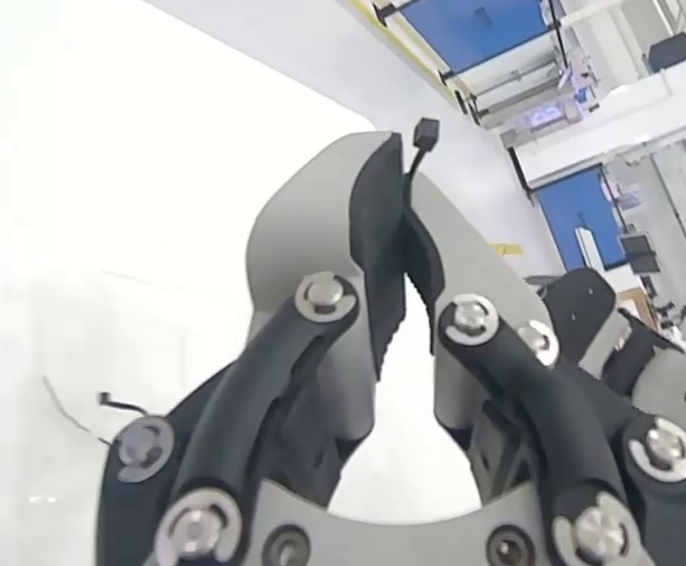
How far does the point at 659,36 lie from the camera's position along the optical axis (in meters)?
4.737

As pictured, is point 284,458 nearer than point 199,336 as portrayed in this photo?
Yes

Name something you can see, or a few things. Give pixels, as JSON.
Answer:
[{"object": "black zip tie", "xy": [425, 137]}]

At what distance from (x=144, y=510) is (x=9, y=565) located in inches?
7.87

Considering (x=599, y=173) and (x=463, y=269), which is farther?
(x=599, y=173)

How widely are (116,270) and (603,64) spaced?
5842mm

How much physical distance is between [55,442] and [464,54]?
14.530 feet

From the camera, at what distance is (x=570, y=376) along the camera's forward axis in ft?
0.274

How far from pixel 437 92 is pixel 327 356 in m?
4.486

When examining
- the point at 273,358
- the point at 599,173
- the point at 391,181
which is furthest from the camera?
the point at 599,173

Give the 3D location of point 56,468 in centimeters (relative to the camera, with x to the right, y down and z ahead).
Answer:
(-12.1, 7.7, 25.4)

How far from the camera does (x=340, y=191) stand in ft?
0.351

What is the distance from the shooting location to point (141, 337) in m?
0.311

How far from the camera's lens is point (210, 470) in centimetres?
7.2

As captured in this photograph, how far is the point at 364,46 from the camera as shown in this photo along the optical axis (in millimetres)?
2963

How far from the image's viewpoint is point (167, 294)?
1.099ft

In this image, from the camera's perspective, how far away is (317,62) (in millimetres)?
2277

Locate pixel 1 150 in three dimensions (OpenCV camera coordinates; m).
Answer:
(-0.164, -0.063, 0.261)
